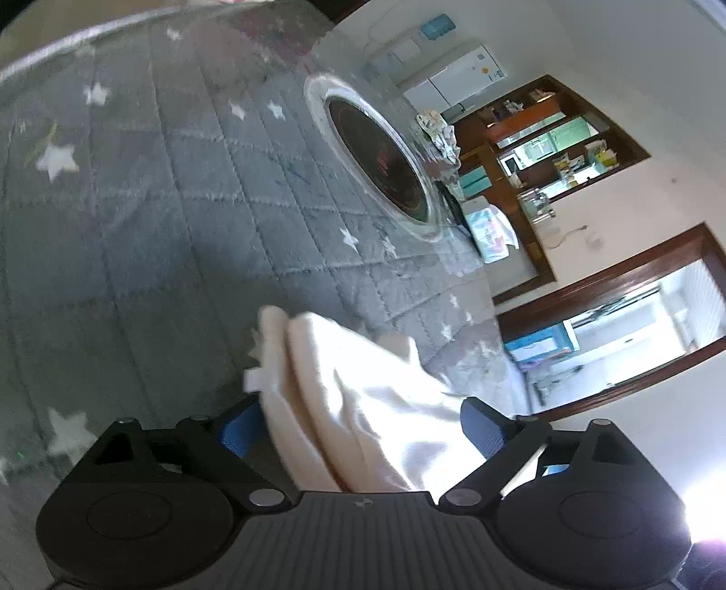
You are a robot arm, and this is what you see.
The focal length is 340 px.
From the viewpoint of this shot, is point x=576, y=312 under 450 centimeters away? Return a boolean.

True

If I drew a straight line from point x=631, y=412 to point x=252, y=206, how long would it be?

198.2 centimeters.

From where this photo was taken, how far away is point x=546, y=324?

223.0 centimeters.

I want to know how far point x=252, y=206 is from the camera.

20.4 centimeters.

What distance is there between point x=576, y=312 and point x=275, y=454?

248.7 centimeters.

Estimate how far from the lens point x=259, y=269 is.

19.1 centimeters.

